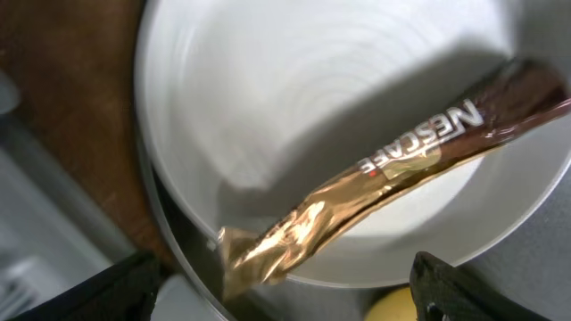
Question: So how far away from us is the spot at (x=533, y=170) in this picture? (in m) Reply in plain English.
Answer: The camera is separated from the spot at (x=533, y=170) by 0.119 meters.

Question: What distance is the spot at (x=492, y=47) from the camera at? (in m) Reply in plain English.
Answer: The distance between the lens and the spot at (x=492, y=47) is 0.117 meters.

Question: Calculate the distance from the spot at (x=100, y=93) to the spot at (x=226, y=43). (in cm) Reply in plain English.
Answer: The spot at (x=100, y=93) and the spot at (x=226, y=43) sit about 8.5 centimeters from each other.

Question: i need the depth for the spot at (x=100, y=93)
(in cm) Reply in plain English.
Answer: The spot at (x=100, y=93) appears at a camera distance of 16.3 centimeters.

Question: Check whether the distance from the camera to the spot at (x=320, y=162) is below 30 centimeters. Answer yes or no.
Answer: yes

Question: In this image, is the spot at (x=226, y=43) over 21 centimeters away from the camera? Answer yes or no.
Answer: no

